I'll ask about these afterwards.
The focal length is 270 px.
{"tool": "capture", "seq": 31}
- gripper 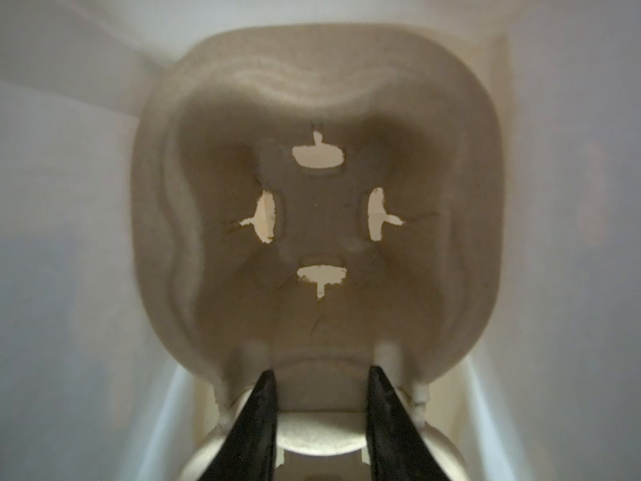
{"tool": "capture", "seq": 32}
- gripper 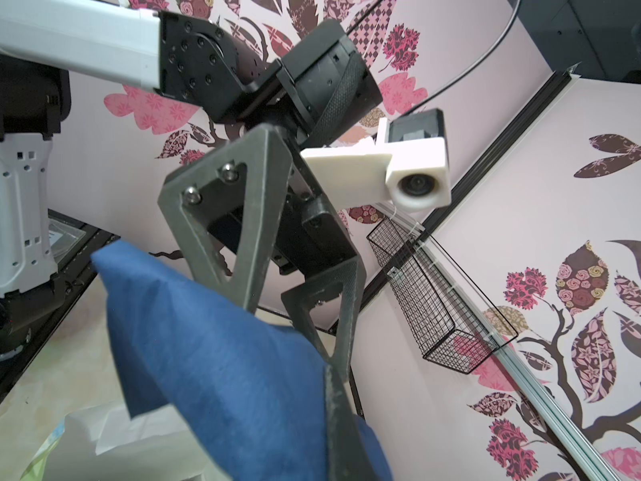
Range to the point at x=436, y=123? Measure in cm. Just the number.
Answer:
14.1
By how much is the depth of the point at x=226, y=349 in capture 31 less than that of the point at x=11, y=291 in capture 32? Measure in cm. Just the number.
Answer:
24.2
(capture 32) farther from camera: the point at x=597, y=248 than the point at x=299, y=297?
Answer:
yes
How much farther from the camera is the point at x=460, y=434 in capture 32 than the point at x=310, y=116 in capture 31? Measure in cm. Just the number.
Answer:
50.7
